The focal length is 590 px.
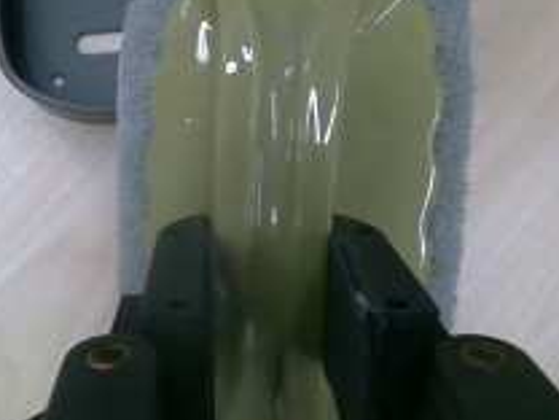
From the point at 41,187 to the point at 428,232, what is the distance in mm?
151

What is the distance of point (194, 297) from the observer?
7.7 centimetres

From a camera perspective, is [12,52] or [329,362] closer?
[329,362]

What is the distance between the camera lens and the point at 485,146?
0.26 metres

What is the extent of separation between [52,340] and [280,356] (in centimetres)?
15.1

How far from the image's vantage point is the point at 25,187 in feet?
0.70

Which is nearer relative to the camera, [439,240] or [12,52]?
[439,240]

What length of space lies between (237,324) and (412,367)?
0.03 metres

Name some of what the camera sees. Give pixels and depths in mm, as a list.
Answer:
- dark grey corner rack [55, 12]: 209 mm

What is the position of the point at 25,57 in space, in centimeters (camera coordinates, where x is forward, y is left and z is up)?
(20.7, 9.4, 5.6)

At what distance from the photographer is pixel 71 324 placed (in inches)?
8.72

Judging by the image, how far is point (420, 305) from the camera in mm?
79

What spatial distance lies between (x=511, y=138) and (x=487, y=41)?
0.04m

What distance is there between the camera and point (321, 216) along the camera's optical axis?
0.10 meters

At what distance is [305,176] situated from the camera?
0.10 m

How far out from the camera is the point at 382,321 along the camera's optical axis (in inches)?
3.04

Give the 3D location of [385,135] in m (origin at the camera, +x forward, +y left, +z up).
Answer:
(0.115, -0.020, 0.014)

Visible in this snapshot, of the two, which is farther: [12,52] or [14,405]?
[14,405]
